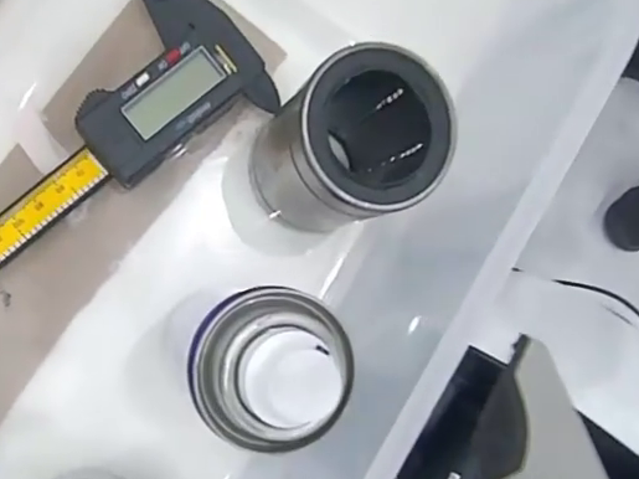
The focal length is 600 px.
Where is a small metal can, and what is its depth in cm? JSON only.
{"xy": [365, 138], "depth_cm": 20.7}
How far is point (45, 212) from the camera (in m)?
0.222
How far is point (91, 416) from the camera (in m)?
0.237
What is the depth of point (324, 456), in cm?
19.6
